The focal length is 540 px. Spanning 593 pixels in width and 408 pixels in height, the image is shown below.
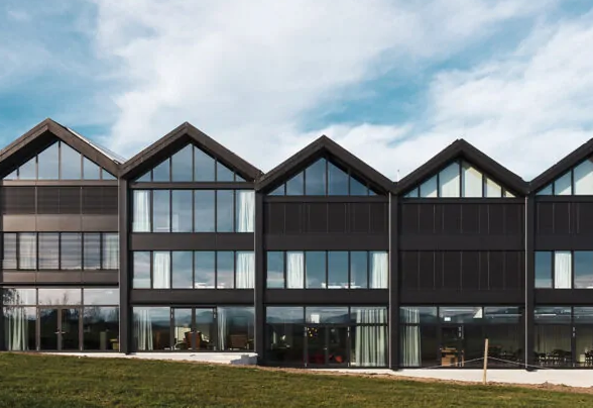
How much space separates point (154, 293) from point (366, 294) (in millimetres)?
10384

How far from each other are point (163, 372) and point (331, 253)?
12.1 m

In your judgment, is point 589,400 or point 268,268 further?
point 268,268

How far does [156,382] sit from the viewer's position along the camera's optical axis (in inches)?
543

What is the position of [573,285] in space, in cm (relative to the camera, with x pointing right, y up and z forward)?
(1349, -397, 2558)

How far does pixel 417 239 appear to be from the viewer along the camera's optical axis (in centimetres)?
2592

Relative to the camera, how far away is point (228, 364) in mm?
21224

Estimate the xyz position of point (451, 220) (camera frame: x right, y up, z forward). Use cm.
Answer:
(755, -83, 2596)

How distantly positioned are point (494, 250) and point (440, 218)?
3074 millimetres

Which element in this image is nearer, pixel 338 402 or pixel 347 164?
pixel 338 402

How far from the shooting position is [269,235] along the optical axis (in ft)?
86.7

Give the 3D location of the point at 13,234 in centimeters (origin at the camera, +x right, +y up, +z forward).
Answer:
(-1418, -159, 2791)

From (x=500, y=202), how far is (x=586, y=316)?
6.98 m

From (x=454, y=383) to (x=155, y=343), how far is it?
603 inches

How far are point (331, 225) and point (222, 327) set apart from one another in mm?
7301

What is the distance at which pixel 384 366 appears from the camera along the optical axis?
2559 centimetres

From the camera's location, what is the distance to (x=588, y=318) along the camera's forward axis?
83.8ft

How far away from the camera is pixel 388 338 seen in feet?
84.2

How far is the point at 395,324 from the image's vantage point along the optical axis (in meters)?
25.6

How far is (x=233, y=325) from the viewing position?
26.5 meters
